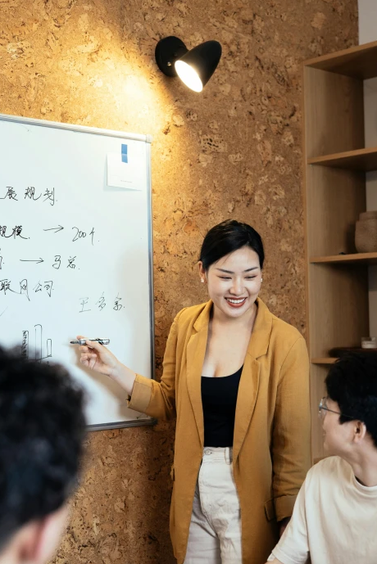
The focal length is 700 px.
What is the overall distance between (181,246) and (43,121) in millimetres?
706

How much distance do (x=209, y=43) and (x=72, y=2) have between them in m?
0.48

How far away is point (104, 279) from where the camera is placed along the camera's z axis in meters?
2.39

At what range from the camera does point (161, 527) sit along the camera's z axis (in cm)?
255

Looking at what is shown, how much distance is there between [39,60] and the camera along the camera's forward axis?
227 centimetres

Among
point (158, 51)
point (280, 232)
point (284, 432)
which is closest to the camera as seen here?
point (284, 432)

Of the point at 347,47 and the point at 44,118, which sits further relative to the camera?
the point at 347,47

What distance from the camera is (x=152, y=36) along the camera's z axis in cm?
258

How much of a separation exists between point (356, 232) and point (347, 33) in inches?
39.3

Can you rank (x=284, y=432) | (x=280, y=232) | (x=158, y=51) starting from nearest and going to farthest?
(x=284, y=432) < (x=158, y=51) < (x=280, y=232)

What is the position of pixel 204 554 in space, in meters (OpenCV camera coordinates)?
(0.05, 0.85, 2.15)

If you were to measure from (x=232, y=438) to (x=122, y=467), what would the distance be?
516 mm

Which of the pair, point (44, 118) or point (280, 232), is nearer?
point (44, 118)

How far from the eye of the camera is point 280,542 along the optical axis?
1695 millimetres

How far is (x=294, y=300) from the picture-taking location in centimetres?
306

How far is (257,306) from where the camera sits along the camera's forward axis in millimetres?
2277

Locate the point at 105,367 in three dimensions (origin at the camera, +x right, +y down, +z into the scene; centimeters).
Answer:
(-27, 28, 228)

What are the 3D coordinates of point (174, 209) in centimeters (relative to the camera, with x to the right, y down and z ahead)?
(-5, -28, 263)

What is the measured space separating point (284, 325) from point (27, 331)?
2.67 ft

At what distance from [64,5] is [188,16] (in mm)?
549

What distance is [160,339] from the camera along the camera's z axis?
2571 millimetres

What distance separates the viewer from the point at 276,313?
299 centimetres

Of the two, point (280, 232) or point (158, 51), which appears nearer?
point (158, 51)
